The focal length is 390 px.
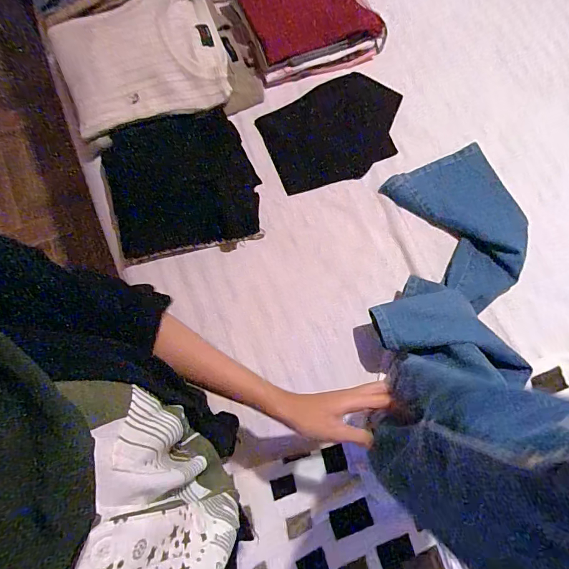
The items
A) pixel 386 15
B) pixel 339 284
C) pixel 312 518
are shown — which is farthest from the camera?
pixel 386 15

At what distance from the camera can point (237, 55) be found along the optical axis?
2.373ft

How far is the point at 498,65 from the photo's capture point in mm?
802

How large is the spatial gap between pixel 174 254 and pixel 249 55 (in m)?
0.41

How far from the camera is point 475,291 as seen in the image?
0.64m

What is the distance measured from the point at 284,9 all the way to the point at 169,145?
390 millimetres

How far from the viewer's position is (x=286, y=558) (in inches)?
20.87

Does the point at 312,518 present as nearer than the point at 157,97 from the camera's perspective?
Yes

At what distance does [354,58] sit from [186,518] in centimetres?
79.3

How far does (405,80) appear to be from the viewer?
74.9cm

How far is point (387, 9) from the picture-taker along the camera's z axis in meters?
0.78

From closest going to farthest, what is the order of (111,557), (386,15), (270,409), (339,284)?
(111,557), (270,409), (339,284), (386,15)

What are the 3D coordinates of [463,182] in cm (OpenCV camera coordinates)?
(31.4, -17.9, 68.0)

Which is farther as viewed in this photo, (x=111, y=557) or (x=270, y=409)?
(x=270, y=409)

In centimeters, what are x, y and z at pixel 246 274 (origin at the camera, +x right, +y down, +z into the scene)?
(-6.4, -1.7, 64.7)

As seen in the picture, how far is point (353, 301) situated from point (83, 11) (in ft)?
2.37

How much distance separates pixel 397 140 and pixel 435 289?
0.31 meters

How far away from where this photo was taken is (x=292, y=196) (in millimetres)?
694

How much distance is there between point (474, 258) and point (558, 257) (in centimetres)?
17.4

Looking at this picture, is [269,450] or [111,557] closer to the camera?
[111,557]

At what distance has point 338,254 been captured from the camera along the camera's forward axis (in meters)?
0.67

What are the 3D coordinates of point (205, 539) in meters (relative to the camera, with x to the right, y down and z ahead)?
(-0.056, 0.182, 0.278)

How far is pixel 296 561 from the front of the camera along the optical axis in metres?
0.53
